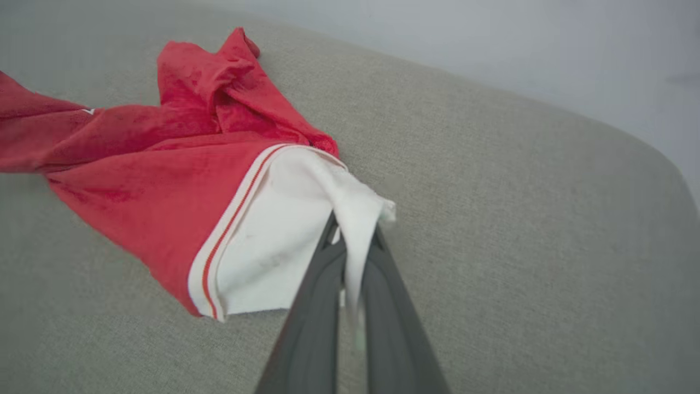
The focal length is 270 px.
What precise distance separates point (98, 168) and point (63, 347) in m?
0.139

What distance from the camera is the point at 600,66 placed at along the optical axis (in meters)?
0.393

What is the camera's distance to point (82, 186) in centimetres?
19.7

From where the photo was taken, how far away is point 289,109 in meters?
0.267

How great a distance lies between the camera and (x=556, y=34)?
0.389 metres

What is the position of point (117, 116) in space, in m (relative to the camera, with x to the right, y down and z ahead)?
(-0.198, -0.066, 0.221)

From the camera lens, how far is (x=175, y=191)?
0.591 feet

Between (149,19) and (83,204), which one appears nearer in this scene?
(83,204)

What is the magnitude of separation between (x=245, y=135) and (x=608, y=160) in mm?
390

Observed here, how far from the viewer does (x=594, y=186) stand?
0.264m

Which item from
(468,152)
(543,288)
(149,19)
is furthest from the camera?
(149,19)

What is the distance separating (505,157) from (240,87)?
0.278 m

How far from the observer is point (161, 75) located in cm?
27.9

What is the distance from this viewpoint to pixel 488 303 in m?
0.203

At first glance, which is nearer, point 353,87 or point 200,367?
point 200,367

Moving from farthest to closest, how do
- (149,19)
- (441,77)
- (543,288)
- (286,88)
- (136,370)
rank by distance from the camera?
1. (149,19)
2. (441,77)
3. (286,88)
4. (543,288)
5. (136,370)

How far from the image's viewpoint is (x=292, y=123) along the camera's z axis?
252 mm

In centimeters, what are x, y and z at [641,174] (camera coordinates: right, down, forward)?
(32.8, -2.2, 28.1)

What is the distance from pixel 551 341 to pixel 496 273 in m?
0.060

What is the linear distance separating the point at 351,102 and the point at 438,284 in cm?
21.1

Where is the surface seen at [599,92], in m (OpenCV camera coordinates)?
(0.413, -0.168, 0.420)

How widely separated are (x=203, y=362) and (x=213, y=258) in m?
0.102

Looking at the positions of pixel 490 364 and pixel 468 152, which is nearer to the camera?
pixel 490 364
